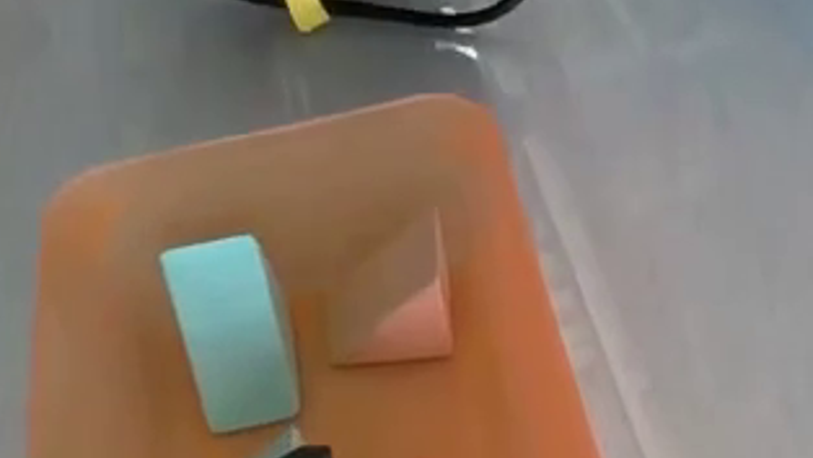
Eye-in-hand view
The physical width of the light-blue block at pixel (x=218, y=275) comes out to 1.2 inches.
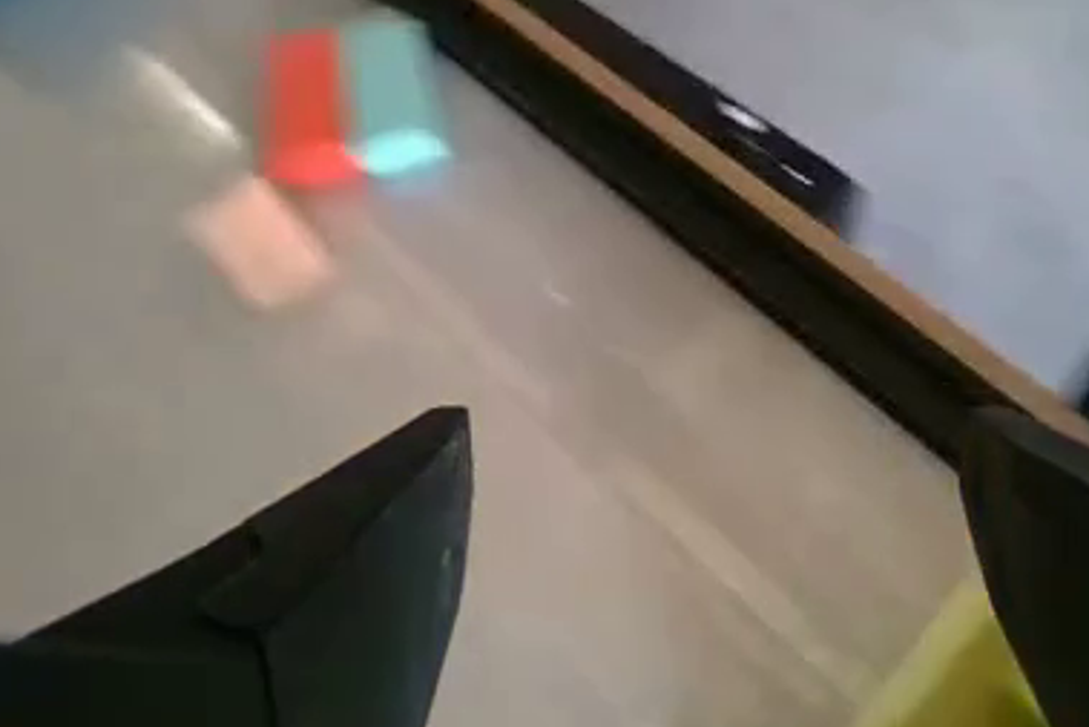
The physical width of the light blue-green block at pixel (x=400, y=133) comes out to 1.3 inches.
